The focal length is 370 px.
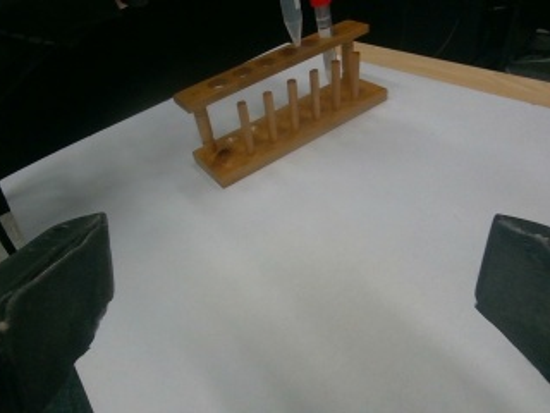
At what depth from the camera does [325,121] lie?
425 mm

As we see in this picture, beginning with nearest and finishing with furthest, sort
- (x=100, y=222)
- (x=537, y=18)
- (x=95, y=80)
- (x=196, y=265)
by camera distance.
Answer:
(x=100, y=222), (x=196, y=265), (x=95, y=80), (x=537, y=18)

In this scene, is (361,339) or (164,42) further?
(164,42)

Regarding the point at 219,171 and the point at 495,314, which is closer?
the point at 495,314

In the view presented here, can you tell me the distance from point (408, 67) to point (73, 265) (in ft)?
1.938

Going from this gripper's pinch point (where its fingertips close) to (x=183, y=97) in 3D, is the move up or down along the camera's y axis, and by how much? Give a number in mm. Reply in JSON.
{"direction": "up", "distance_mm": 114}

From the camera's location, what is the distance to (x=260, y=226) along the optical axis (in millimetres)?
338

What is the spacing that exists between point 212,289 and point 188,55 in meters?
0.984

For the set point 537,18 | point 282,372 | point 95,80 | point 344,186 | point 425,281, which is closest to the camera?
point 282,372

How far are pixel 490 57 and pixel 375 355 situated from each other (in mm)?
1675

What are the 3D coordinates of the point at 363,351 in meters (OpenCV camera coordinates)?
(0.056, 0.093, 0.242)

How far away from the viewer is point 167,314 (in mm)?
280

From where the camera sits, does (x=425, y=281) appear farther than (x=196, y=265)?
No

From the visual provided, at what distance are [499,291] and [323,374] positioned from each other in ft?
0.571

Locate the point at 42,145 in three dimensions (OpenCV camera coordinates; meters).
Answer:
(-0.667, -0.175, 1.030)

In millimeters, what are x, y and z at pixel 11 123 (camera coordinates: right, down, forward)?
(-714, -226, 967)

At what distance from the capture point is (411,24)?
1437 mm

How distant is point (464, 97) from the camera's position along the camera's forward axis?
447mm

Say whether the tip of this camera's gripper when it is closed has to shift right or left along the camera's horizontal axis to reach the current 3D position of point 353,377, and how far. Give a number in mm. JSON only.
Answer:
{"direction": "right", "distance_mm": 45}

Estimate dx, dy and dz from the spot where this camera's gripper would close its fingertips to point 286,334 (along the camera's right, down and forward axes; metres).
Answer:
(0.004, 0.081, 0.144)

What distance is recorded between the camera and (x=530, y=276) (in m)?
0.076

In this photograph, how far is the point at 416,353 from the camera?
23.7 centimetres

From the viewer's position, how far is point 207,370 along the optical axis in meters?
0.244

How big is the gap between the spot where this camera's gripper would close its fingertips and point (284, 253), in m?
0.200

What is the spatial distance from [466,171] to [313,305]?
0.199 metres

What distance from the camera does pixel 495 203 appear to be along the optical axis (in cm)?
32.0

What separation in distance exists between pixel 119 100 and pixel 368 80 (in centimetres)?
81.0
